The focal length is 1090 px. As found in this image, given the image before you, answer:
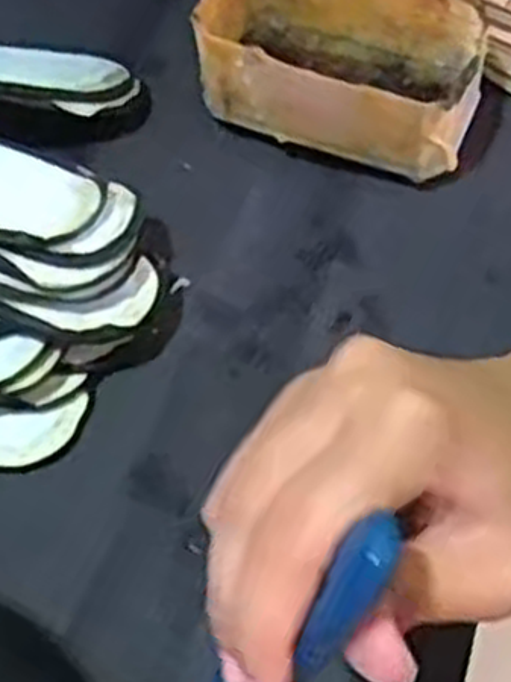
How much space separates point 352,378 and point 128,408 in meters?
0.218

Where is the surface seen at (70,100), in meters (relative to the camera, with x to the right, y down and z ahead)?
(-0.087, -0.114, 0.509)

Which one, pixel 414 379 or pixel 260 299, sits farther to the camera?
pixel 260 299

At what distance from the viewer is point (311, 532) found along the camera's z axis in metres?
0.240

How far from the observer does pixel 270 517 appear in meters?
0.246

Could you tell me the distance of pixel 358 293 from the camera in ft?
1.601

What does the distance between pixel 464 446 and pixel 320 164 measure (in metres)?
0.276

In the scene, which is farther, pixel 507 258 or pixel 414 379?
pixel 507 258

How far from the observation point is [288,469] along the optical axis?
25.2cm

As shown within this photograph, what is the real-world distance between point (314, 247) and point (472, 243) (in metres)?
0.074

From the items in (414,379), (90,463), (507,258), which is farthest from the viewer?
(507,258)

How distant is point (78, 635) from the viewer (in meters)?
0.425

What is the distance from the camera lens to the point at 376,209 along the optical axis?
0.501 metres

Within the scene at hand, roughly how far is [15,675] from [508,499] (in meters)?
0.167

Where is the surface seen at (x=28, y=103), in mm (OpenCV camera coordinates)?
(-107, -111, 505)

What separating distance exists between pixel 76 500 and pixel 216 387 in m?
0.076

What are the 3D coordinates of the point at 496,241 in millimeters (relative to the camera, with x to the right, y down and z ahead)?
(112, -46, 504)

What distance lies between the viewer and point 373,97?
0.460 meters

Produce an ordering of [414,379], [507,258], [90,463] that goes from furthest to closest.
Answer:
[507,258] > [90,463] > [414,379]

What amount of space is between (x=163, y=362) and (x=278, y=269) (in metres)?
0.067

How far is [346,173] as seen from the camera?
509 mm

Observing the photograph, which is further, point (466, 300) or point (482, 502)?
point (466, 300)

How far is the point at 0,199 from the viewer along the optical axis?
0.441 meters
